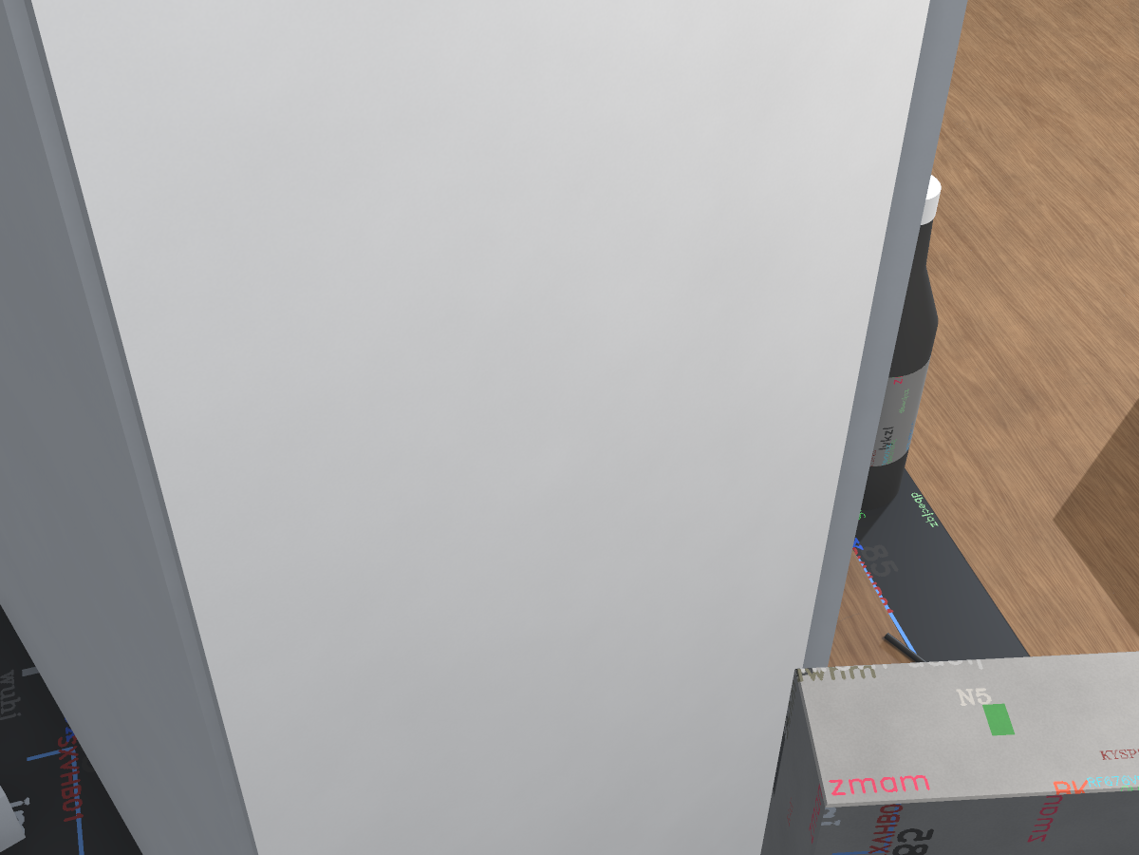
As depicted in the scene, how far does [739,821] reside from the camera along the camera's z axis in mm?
668

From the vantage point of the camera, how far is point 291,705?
0.415 metres

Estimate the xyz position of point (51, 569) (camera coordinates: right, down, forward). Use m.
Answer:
(-0.200, 0.055, 0.571)

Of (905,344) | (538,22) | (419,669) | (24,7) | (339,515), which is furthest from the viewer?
(905,344)

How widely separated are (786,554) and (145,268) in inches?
11.99

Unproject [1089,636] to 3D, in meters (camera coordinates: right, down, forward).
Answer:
(0.580, 0.233, 1.653)

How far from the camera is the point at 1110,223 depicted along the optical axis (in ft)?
7.260

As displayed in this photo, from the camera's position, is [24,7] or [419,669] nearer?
[24,7]

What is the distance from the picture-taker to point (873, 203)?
1.459 ft

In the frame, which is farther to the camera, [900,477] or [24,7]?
[900,477]

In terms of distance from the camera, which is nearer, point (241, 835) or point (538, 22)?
point (538, 22)

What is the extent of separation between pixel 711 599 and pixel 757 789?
167mm

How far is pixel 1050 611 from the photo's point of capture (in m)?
1.678

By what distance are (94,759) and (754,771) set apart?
360 millimetres

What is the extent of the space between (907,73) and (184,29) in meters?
0.221

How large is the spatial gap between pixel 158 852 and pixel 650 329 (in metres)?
0.420

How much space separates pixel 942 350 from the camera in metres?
2.002

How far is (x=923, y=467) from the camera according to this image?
1.841 meters

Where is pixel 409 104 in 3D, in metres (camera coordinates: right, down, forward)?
(-0.034, -0.069, 0.317)

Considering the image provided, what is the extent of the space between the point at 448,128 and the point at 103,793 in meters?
0.588

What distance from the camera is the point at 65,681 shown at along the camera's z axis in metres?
0.730

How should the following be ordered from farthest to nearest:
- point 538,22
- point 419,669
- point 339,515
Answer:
point 419,669
point 339,515
point 538,22

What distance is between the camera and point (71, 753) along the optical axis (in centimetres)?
81.9
